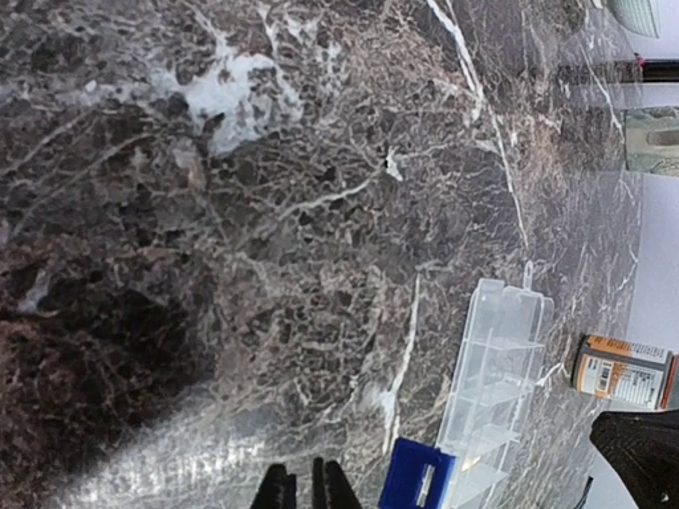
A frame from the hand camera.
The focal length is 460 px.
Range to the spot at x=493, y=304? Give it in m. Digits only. 0.210
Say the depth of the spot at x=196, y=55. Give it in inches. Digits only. 3.6
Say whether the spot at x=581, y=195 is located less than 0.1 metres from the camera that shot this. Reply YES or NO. NO
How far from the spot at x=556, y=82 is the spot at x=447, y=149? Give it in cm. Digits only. 14.9
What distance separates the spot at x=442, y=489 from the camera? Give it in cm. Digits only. 11.8
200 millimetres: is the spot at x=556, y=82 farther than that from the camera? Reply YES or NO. YES
